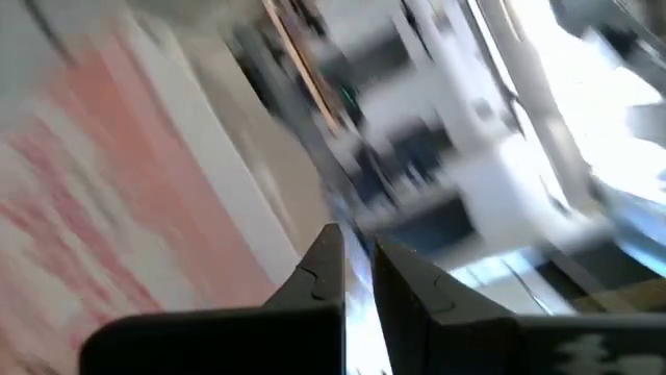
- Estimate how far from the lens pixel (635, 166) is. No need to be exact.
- 9 feet
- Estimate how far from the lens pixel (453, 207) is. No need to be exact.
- 12 feet
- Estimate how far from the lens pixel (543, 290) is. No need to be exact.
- 11 feet
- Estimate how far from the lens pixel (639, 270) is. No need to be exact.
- 10 feet
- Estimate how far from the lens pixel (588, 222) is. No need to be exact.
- 11 feet
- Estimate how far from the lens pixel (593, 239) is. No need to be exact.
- 11 feet
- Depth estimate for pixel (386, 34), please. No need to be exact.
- 10 feet
